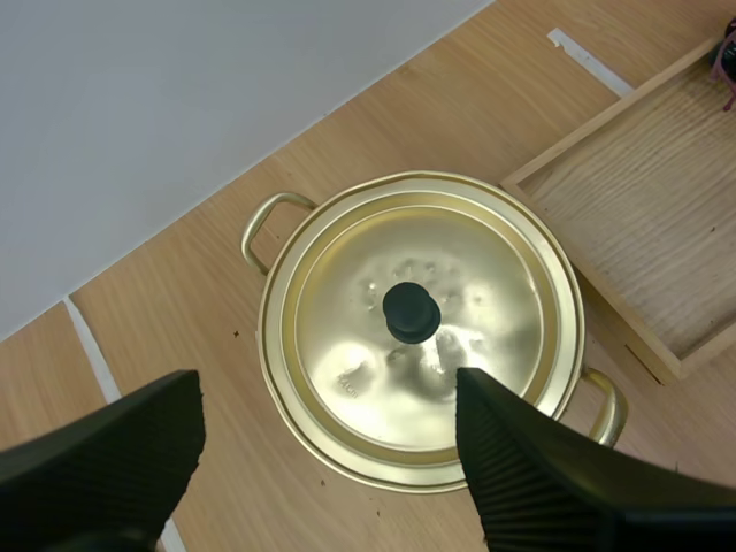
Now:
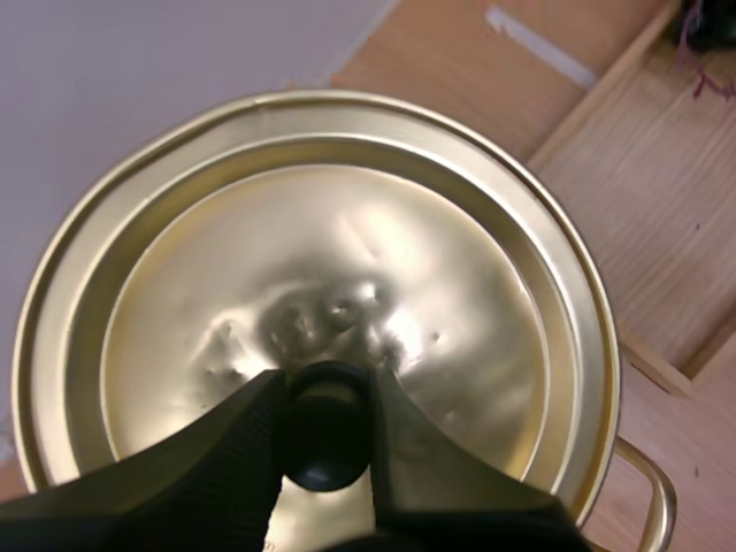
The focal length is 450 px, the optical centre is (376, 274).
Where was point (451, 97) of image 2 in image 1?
[504, 91]
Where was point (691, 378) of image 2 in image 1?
[683, 358]
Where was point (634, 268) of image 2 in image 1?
[644, 254]
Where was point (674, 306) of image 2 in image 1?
[678, 295]
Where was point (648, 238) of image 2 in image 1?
[662, 230]
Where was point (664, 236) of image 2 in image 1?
[678, 231]
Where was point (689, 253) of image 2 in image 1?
[701, 251]
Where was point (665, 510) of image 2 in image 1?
[616, 413]
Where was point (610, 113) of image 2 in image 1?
[644, 120]
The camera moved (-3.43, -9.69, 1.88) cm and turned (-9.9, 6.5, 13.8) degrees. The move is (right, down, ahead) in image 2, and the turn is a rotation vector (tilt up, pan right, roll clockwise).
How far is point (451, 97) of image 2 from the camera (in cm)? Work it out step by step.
Same point in image 1: (504, 91)
Lens distortion: small
Without the rotation = (504, 91) rotated by (9.9, -6.5, -13.8) degrees = (400, -24)
Shift in y = -24 - 97 = -121 px
Pixels from centre = -24 - 274 = -298 px
Depth = (focal length * move down - pixels from centre * move ahead) / shift = (450 * (-9.69) - (-298) * 1.88) / (-121) = (-4360.5 - (-560.24)) / (-121) = -3800.26 / (-121) = 31.4 cm
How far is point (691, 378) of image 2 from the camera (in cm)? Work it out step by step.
Same point in image 1: (683, 358)
Lens distortion: small
Without the rotation = (683, 358) rotated by (9.9, -6.5, -13.8) degrees = (614, 213)
Shift in y = 213 - 378 = -165 px
Pixels from centre = 213 - 274 = -61 px
Depth = (focal length * move down - pixels from centre * move ahead) / shift = (450 * (-9.69) - (-61) * 1.88) / (-165) = (-4360.5 - (-114.68)) / (-165) = -4245.82 / (-165) = 25.7 cm
